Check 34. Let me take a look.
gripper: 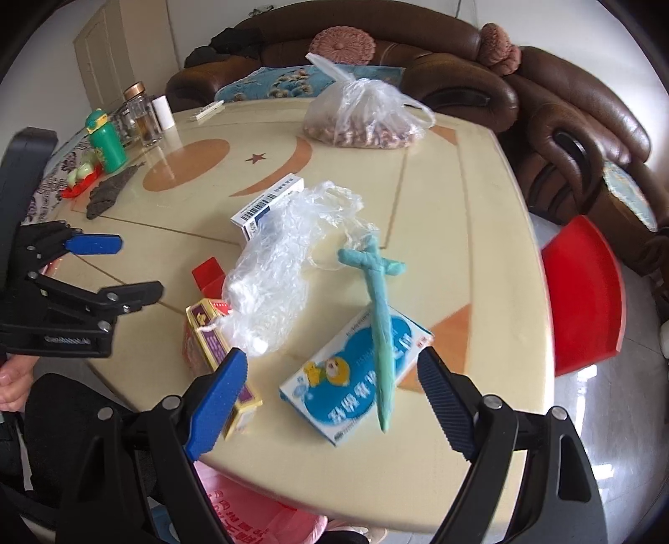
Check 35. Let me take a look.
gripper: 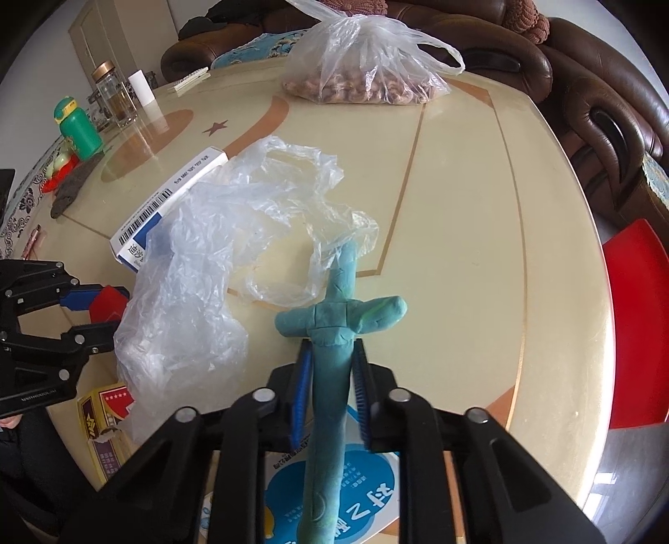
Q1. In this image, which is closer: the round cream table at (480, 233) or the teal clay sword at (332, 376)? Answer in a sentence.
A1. Of the round cream table at (480, 233) and the teal clay sword at (332, 376), the one in front from the camera's view is the teal clay sword.

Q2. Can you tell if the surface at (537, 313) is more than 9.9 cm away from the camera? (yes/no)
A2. Yes

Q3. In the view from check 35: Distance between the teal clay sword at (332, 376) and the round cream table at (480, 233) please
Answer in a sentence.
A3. The 3D distance between the teal clay sword at (332, 376) and the round cream table at (480, 233) comes to 13.8 cm.

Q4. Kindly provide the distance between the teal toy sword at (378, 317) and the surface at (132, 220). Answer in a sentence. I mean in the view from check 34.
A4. As the crow flies, the teal toy sword at (378, 317) to the surface at (132, 220) is 42.4 cm.

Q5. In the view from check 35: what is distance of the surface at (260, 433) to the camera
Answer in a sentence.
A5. Relative to the camera, the surface at (260, 433) sits at a depth of 6.3 cm.

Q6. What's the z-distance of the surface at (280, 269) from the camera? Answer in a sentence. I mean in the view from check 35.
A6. The z-distance from the camera to the surface at (280, 269) is 15.5 cm.

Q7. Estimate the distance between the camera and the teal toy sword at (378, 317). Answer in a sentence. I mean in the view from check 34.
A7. Along the camera's viewing axis, the teal toy sword at (378, 317) is 19.1 cm out.

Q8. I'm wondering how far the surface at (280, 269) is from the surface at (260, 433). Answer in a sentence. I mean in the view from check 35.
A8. The vector from the surface at (260, 433) to the surface at (280, 269) has a length of 10.6 cm.

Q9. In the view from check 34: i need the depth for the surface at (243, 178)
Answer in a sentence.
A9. Relative to the camera, the surface at (243, 178) sits at a depth of 36.0 cm.

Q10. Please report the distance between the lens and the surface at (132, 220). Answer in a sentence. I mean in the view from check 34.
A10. The range from the camera to the surface at (132, 220) is 33.3 cm.

